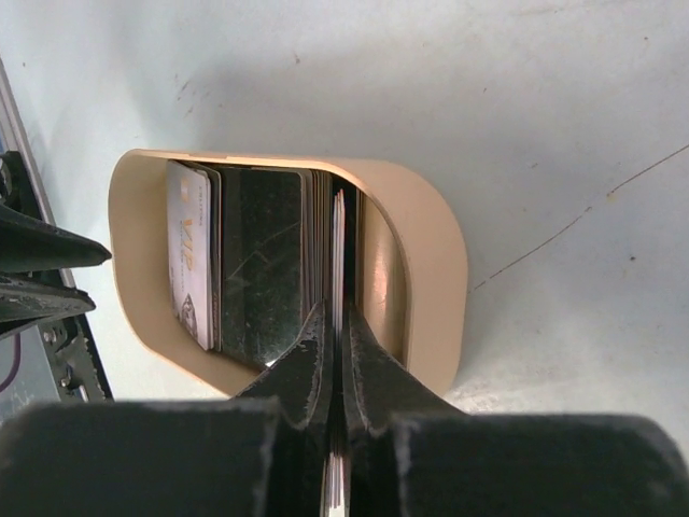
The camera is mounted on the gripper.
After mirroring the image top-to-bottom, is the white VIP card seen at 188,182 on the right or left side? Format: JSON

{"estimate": "left"}

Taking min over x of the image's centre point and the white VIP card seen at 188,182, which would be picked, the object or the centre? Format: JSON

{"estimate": "the object"}

